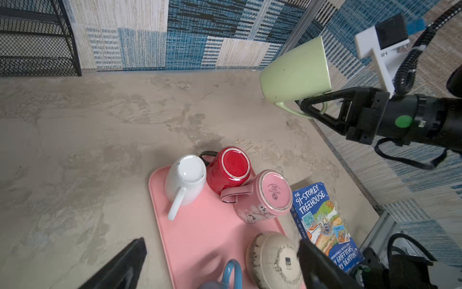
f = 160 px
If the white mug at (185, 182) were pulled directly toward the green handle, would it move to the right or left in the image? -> Right.
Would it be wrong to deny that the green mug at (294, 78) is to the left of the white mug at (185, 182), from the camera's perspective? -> No.
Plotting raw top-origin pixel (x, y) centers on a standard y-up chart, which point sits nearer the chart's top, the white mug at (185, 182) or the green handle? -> The white mug.
